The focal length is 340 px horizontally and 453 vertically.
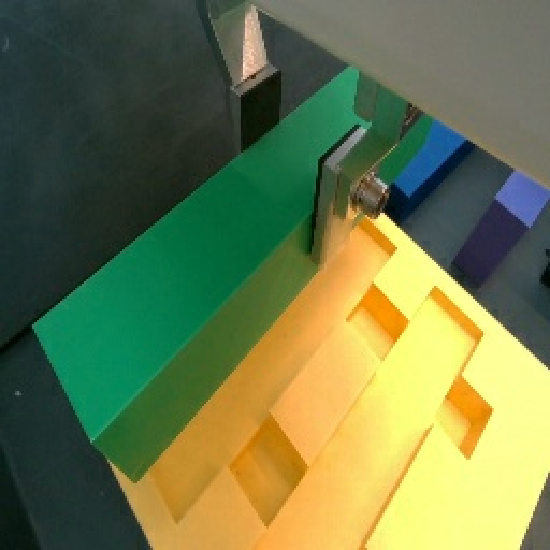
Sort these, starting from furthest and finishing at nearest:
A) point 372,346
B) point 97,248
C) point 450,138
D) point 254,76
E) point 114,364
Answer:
point 450,138, point 97,248, point 372,346, point 254,76, point 114,364

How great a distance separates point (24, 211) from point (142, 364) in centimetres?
23.1

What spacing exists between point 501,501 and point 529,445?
0.034m

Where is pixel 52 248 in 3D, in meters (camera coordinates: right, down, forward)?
(-0.175, -0.018, 0.270)

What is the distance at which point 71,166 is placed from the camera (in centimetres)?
27.1

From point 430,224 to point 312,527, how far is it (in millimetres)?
254

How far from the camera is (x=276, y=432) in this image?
0.210 m

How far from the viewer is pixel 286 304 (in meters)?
0.144

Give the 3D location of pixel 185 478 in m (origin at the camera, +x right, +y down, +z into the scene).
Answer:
(-0.048, 0.087, 0.193)

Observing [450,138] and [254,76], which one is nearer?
[254,76]

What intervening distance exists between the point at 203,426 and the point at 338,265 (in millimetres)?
132

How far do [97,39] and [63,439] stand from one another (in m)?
0.237

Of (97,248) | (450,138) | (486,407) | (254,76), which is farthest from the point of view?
(450,138)

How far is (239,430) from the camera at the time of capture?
206 millimetres

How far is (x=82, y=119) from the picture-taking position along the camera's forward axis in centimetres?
27.3

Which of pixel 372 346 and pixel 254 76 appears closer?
pixel 254 76

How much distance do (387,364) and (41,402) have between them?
0.827 feet

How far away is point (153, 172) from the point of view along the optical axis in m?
0.309

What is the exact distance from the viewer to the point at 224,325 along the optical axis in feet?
0.359

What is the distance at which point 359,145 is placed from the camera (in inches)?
4.34

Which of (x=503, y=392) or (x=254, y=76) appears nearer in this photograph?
(x=254, y=76)

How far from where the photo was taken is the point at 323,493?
0.630 ft

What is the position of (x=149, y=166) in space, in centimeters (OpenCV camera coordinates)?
(-10.9, -7.6, 30.5)
